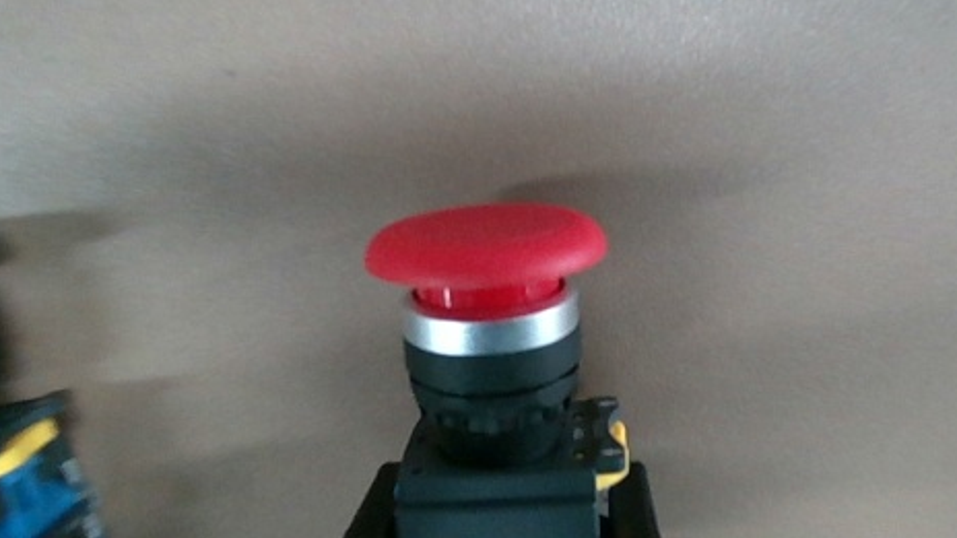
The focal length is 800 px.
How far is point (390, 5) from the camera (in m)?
0.150
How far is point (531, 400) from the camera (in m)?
0.127
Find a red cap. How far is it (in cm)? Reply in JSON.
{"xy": [491, 260], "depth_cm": 12.1}
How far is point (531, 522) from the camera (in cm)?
12.7
